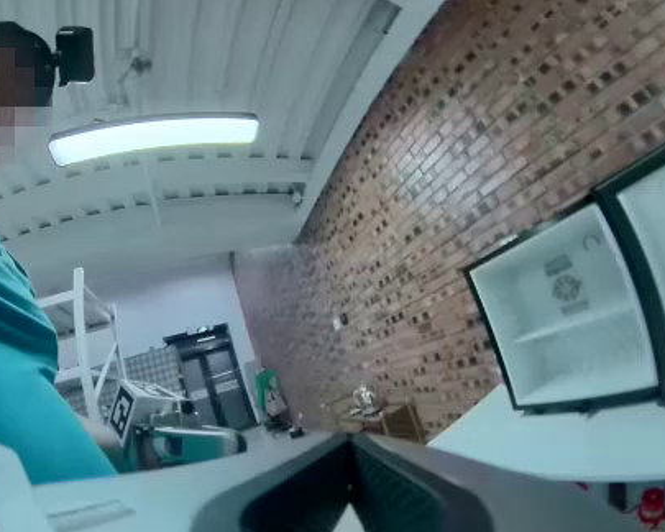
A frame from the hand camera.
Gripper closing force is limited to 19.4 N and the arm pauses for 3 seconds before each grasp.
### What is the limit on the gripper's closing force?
19.4 N

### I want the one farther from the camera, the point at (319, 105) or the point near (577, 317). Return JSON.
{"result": "point at (319, 105)"}

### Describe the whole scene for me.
This is an indoor room with a pale ribbed ceiling, a long bright light and a patterned brick wall. A person in a teal top stands at the left, near a white rack and a cube with a black-and-white marker. On the right are white open compartments with dark edges, and the dark gripper jaws show at the bottom.

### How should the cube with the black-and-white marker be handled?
Hold it by its edges and keep the printed pattern uncovered and clean.

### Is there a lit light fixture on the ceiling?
Yes, it is on.

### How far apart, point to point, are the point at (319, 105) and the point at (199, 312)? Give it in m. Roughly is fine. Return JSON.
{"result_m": 4.8}

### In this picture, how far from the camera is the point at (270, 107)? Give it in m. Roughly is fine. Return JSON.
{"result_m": 1.7}

